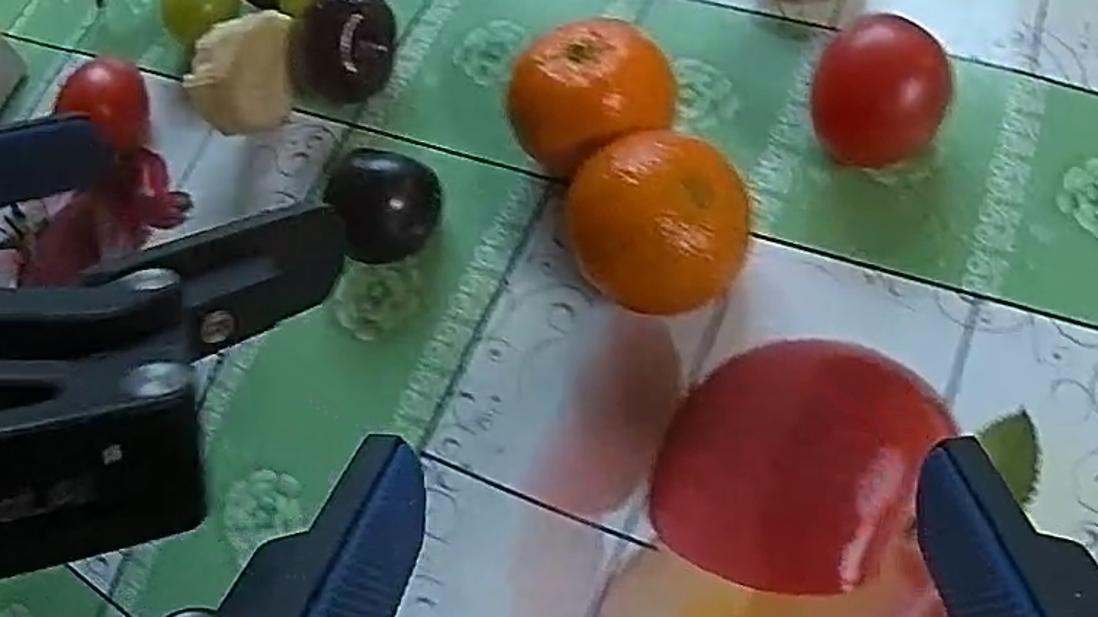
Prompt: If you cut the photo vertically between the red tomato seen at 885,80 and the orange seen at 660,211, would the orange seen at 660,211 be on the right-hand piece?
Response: No

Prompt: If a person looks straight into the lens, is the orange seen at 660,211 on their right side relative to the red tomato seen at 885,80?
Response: Yes

